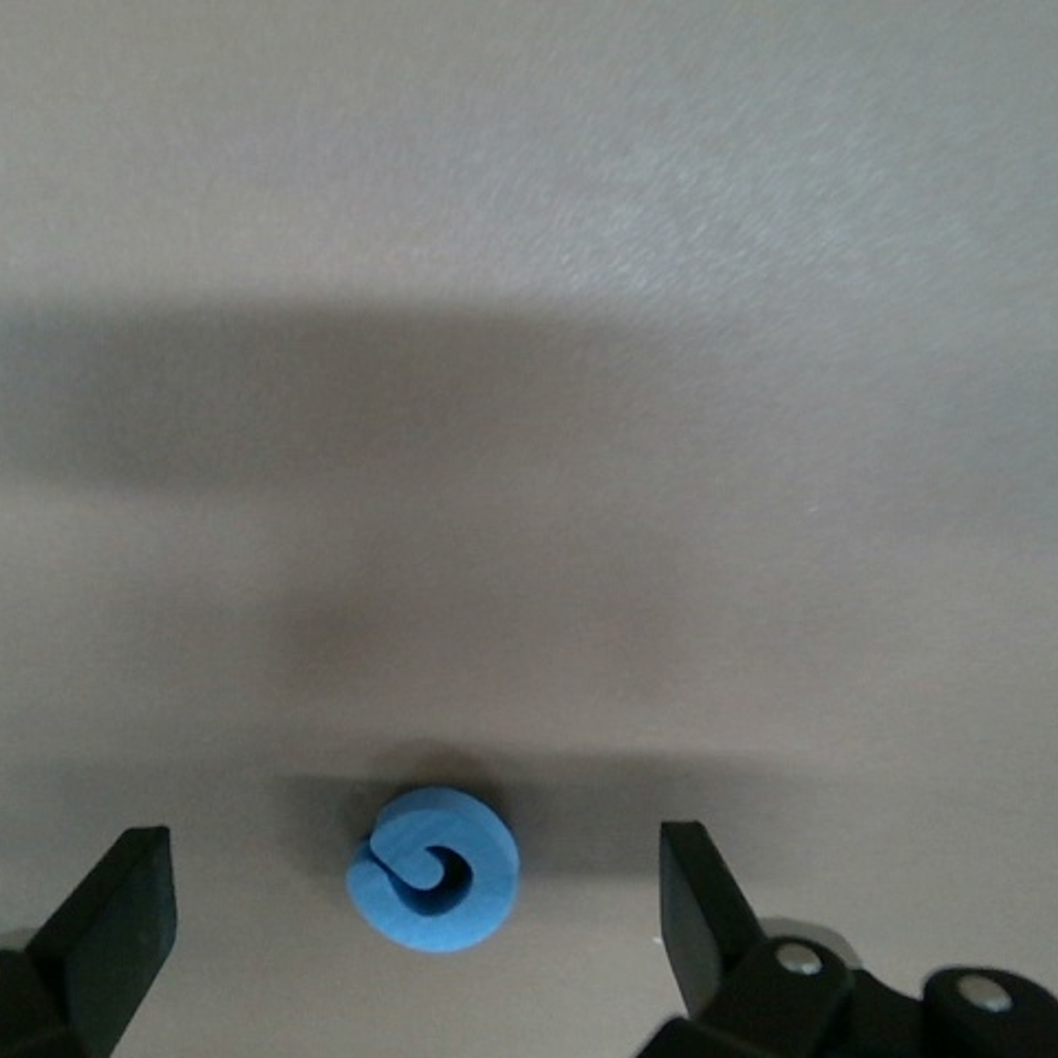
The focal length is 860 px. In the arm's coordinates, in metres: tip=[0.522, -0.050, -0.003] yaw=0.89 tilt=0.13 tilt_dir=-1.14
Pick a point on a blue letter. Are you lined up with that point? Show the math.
Blue letter: at (435, 871)
Going straight down, the gripper lands at: (415, 842)
Error right in the picture ≈ 0.004 m
Error up in the picture ≈ -0.005 m
Picture right, in the arm's axes = (cos(yaw), sin(yaw)) = (cos(0.89), sin(0.89)) = (0.629, 0.777)
Picture up, in the arm's axes = (-sin(yaw), cos(yaw)) = (-0.777, 0.629)
Move = error right × picture right + error up × picture up = 0.004 × (0.629, 0.777) + (-0.005) × (-0.777, 0.629) = (0.006, 0.000) m
Target = tip + move = (0.522, -0.050) + (0.006, 0.000) = (0.528, -0.050) m
Distance to move = √(0.006² + 0.000²) = 0.006 m
Lined up (within 0.02 m)? 0.006 < 0.02, so yes
